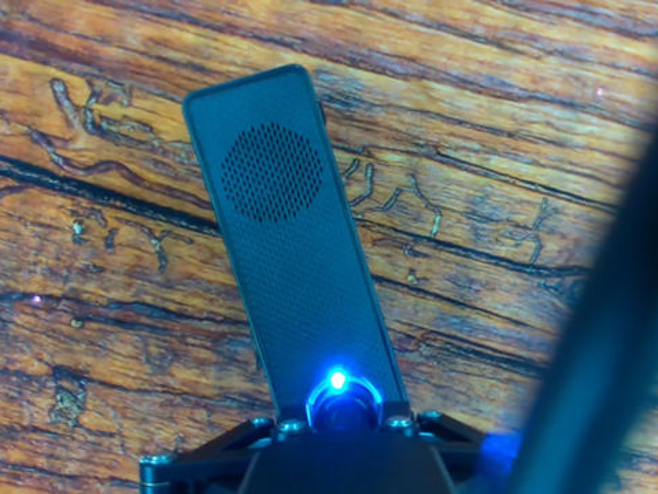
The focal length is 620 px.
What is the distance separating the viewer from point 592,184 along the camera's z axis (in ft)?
1.10

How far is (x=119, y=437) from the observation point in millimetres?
342

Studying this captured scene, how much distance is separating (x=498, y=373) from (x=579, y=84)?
0.538 ft

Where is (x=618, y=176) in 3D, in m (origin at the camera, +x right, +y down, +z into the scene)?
(0.159, -0.039, 0.336)

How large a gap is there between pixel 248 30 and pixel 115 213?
121mm

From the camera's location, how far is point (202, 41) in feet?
1.10

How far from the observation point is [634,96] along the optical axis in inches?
13.17

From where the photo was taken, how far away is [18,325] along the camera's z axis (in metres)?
0.34

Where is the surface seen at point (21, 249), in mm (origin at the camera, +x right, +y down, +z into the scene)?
(-165, 1, 339)

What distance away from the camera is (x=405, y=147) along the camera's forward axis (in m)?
0.34

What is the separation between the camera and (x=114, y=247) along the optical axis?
338mm

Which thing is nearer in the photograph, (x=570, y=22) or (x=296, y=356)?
(x=296, y=356)

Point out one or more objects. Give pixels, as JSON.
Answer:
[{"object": "knob", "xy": [343, 400]}]

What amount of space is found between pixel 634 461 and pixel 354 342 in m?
0.19

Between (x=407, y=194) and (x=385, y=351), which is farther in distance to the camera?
(x=407, y=194)

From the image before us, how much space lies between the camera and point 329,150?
0.27m

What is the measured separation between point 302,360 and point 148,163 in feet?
0.47
